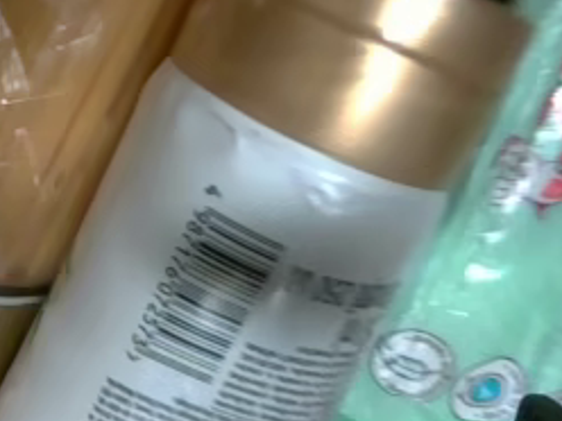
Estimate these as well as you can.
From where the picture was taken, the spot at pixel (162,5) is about 0.118 m away.
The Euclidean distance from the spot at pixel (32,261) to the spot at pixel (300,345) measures 0.049 m.
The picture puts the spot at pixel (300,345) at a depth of 0.115 m.
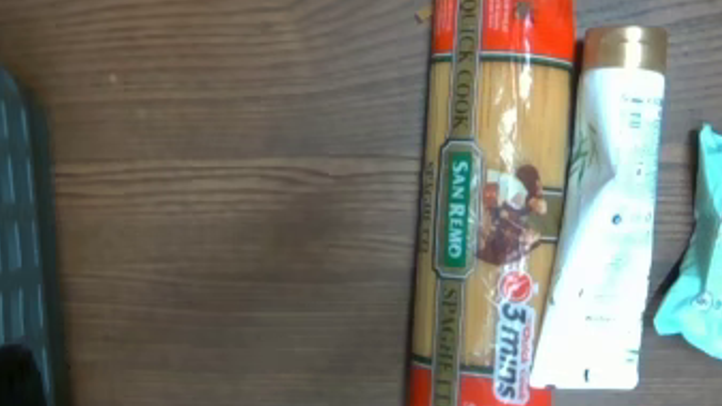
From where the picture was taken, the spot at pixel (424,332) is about 0.418 m away.
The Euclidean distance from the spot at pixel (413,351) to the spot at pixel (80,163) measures 0.248 m.
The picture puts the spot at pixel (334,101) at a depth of 0.445 m.
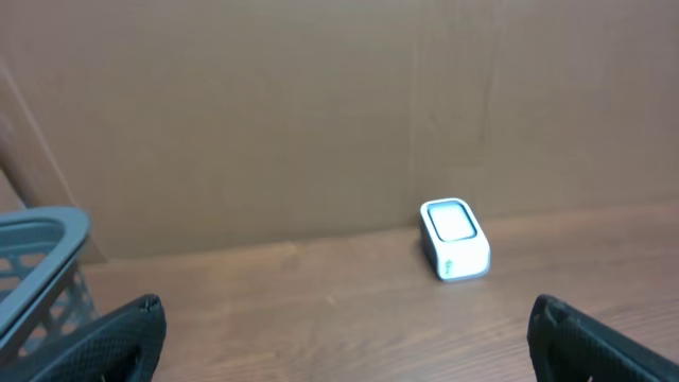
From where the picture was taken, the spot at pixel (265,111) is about 0.605 m away.
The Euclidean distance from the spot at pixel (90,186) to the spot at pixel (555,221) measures 0.930 m.
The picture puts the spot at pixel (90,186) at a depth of 0.662 m.
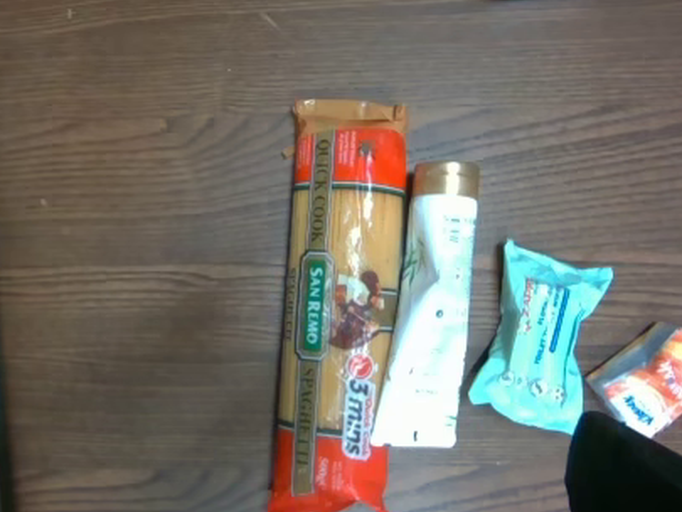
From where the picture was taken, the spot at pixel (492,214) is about 0.457 m away.
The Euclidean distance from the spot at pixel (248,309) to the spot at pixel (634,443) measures 0.372 m.
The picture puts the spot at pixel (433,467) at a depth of 0.440 m.
